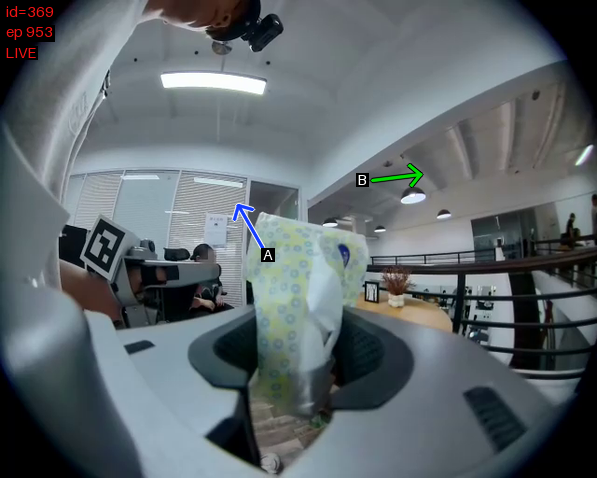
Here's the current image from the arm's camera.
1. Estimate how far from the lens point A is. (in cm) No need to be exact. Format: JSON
{"answer_cm": 189}
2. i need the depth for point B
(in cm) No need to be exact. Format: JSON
{"answer_cm": 301}
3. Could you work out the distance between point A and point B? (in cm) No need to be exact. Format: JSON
{"answer_cm": 462}
